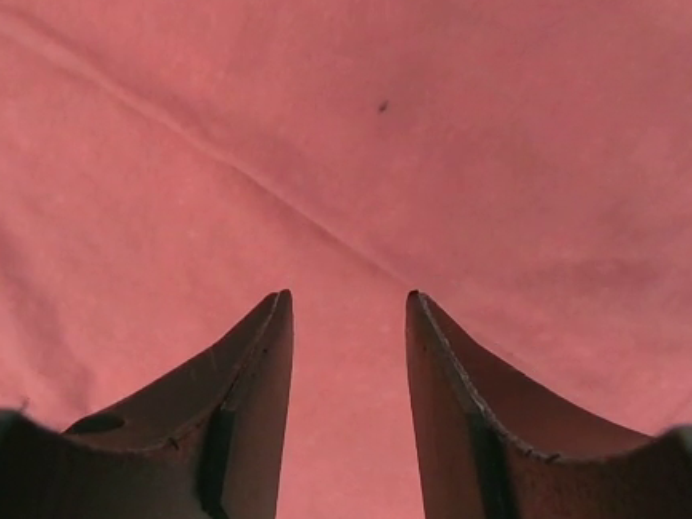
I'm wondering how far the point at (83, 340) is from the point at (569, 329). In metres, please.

0.179 metres.

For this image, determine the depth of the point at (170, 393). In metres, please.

0.087 metres.

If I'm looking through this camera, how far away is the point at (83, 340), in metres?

0.245 metres.

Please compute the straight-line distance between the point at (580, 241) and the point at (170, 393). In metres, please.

0.141 metres.

